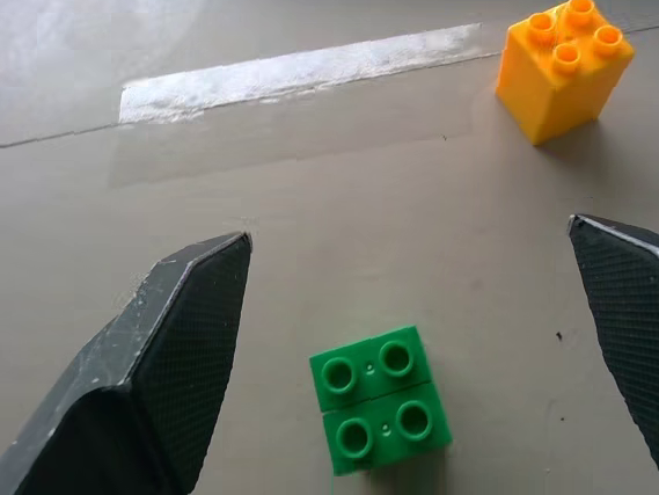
Which way could the green cube at <379, 391> slide in the image and risk hitting the yellow cube at <564, 66>, left or right? Right
Would moving the green cube at <379, 391> leftward in the camera view bring it horizontally closer to the yellow cube at <564, 66>? No
